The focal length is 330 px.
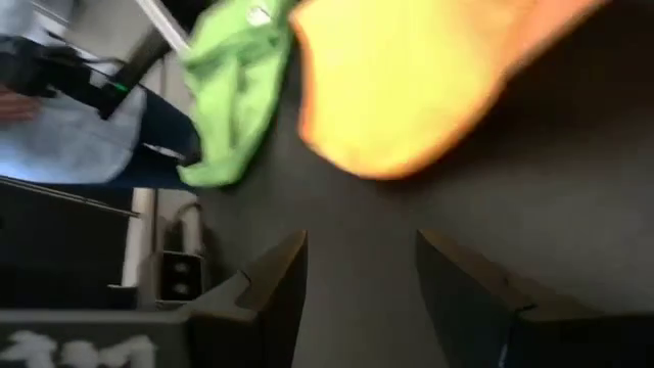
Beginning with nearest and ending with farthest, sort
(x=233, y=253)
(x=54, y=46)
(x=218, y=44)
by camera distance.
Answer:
(x=233, y=253) < (x=218, y=44) < (x=54, y=46)

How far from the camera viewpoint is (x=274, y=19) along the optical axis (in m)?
0.31

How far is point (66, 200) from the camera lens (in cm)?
208.0

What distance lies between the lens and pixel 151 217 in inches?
94.76

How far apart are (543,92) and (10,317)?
20.8 centimetres

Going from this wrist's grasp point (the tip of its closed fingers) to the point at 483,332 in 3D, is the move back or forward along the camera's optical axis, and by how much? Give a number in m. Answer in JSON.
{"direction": "back", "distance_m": 0.043}

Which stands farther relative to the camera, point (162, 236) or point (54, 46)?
point (54, 46)

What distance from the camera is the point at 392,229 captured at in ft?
0.65

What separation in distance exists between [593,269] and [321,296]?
144 mm

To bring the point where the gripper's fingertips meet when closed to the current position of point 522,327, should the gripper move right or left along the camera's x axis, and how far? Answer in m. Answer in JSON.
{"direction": "right", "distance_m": 0.022}

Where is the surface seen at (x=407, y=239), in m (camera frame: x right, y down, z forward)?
(0.045, 0.031, 0.192)

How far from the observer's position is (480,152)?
181mm

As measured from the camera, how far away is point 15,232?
182.3cm

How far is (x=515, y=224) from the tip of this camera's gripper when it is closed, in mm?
96

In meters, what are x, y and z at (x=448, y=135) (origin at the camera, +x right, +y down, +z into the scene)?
(0.060, -0.025, 0.165)

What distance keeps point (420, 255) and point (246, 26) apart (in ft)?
1.03

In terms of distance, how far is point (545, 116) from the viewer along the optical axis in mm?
166

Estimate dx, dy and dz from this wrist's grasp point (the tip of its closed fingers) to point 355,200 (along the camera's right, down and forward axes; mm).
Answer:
(7, -9, 113)

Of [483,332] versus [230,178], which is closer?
[483,332]

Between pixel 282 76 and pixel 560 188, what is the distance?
0.25m

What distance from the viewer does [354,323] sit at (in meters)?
0.20

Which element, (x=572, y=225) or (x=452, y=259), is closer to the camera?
(x=452, y=259)

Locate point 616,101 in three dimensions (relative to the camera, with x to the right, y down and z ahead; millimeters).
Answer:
(132, -39, 150)

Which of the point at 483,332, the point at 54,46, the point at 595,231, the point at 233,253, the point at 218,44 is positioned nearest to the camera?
the point at 483,332

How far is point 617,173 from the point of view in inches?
5.61

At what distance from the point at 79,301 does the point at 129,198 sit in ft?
2.45

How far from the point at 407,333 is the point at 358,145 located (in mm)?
106
